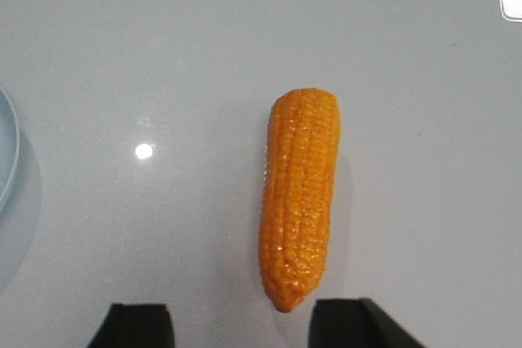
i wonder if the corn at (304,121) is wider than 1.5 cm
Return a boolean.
true

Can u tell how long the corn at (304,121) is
13.2 cm

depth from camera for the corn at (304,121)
29.9 cm

